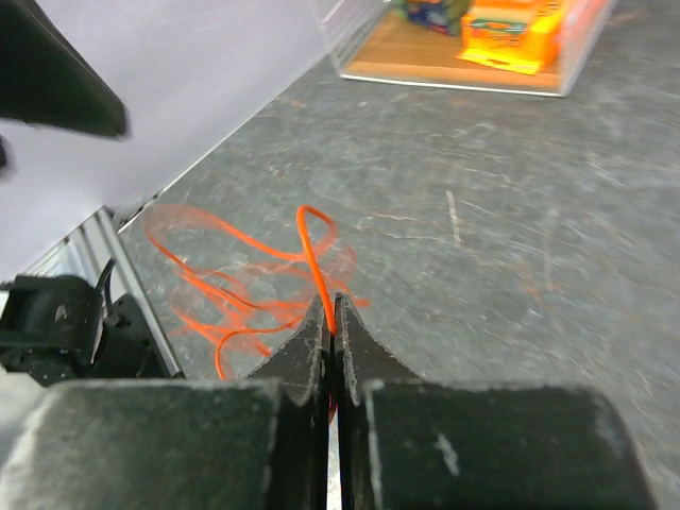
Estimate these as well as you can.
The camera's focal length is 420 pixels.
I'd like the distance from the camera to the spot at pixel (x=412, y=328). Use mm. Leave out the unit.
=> 369
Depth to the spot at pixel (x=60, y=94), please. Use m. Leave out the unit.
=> 0.157
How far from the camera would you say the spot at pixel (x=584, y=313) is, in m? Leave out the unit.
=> 0.324
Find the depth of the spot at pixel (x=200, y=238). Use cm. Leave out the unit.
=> 53.4
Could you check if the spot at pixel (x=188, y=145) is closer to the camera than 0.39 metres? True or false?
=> False
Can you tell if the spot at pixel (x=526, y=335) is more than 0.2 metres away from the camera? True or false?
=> True
